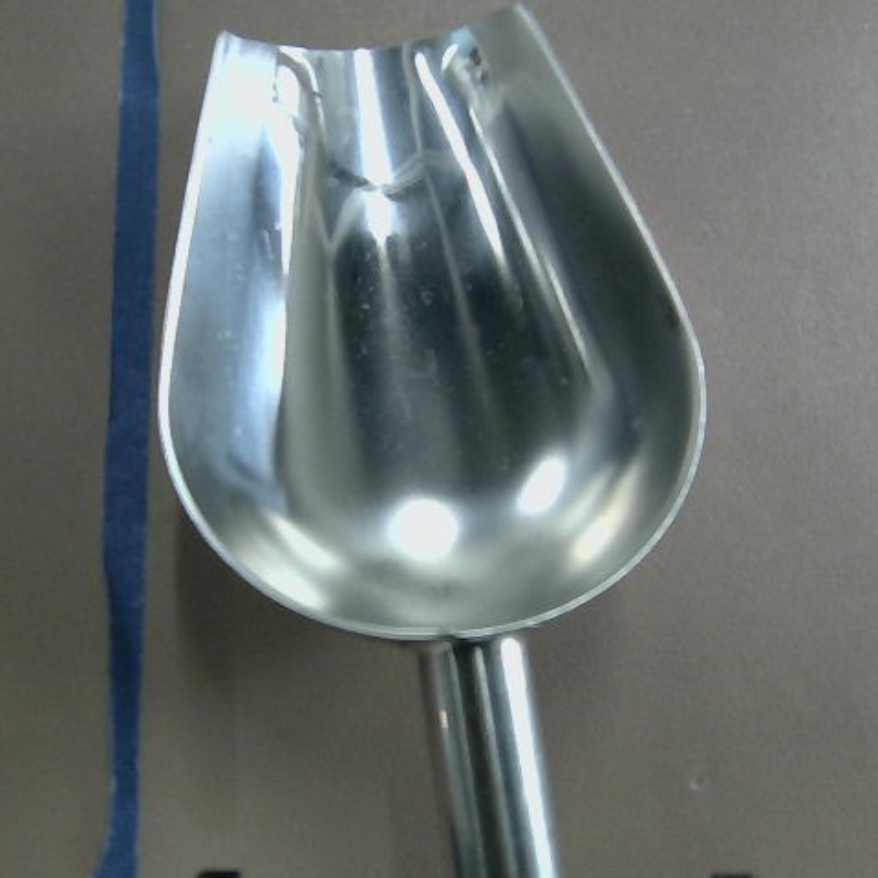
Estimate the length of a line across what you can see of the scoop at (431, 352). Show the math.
Physical size ≈ 16.5 cm
Opposite edges: (431, 37), (431, 732)
Size in pixels = 732 - 37 = 695 px
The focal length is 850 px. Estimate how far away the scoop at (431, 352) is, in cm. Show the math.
Depth = focal length * physical size / size in pixels = 850 * 16.5 / 695 = 20.2 cm
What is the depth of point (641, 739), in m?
0.18
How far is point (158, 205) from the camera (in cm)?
20.4
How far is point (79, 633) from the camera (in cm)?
18.5
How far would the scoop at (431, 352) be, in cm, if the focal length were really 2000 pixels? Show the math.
Depth = focal length * physical size / size in pixels = 2000 * 16.5 / 695 = 47.5 cm
